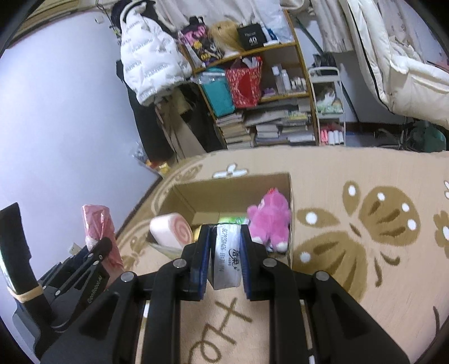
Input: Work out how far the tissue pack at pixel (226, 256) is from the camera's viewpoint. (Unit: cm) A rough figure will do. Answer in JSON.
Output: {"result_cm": 11}
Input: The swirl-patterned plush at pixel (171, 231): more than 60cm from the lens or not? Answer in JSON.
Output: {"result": false}
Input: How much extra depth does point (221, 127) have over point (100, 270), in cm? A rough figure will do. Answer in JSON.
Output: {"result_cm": 106}
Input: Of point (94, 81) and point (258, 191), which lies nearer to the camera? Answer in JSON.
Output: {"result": "point (258, 191)"}
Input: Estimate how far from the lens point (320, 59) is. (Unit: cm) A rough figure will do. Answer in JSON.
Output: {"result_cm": 65}
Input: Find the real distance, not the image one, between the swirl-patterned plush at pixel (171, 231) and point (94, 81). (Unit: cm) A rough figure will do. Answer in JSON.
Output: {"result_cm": 134}
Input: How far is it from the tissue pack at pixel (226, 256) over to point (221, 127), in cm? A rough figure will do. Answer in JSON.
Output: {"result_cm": 116}
